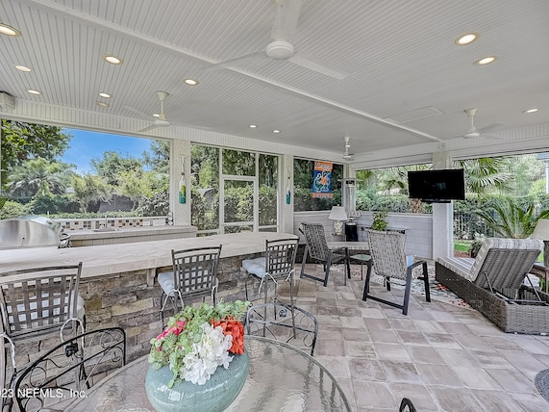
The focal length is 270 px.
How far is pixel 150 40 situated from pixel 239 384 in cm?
274

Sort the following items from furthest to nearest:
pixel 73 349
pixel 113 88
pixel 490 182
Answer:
pixel 490 182
pixel 113 88
pixel 73 349

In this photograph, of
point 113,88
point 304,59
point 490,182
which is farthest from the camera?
point 490,182

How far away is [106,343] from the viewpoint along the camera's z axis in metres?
2.43

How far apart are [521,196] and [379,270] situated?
4219mm

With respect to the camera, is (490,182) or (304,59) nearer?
(304,59)

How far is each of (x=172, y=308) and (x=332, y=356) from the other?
5.27ft

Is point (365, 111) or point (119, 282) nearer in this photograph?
point (119, 282)

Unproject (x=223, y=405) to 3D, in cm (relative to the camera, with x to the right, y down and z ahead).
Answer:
(-19, 75, 103)

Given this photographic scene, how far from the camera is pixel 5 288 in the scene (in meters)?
1.84

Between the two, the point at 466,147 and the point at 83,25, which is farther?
the point at 466,147

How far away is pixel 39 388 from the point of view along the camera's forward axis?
1.22 meters

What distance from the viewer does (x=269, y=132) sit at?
5.84m

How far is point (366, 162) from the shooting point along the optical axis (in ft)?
26.4

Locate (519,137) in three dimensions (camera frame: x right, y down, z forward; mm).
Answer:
(4841, -1357, 5152)

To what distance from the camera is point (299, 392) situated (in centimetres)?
133

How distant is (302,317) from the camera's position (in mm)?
3398

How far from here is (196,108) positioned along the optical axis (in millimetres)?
4350

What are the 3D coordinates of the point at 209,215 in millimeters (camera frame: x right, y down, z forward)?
(-1391, 194, 5926)

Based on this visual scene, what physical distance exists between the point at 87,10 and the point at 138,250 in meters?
1.96

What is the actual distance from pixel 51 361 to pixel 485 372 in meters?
3.50

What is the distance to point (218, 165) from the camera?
6.09m

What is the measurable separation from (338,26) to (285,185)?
16.0 ft
